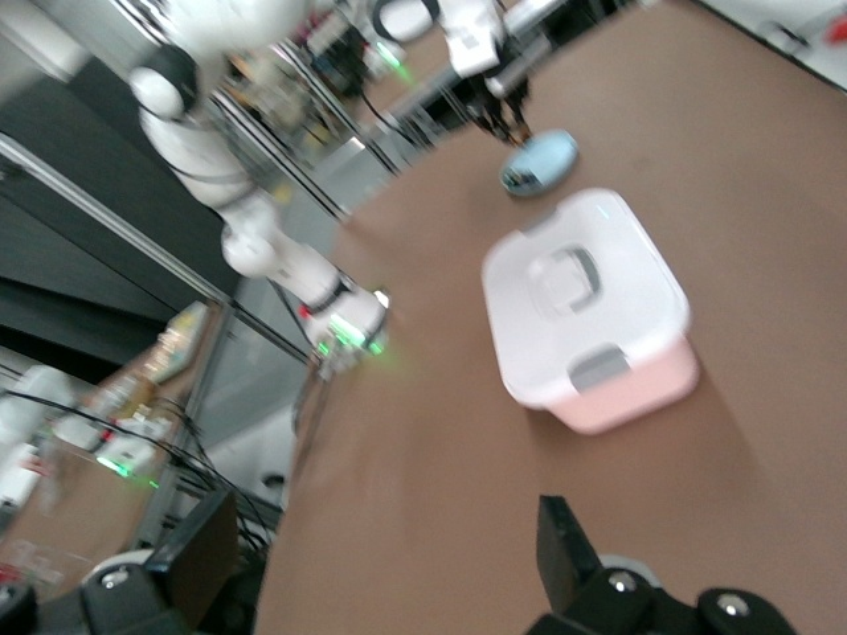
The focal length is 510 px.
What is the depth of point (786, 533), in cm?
51.5
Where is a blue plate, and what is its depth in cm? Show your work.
Pixel: (541, 163)
Edges: (510, 195), (570, 135)
Size in pixels = √((570 - 510)² + (195 - 135)²) = 85 px
Physical size ≈ 19.5 cm
Depth = focal length · physical size / size in pixels = 510 · 19.5 / 85 = 117.0 cm
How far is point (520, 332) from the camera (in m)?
0.690
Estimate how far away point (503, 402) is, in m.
0.856
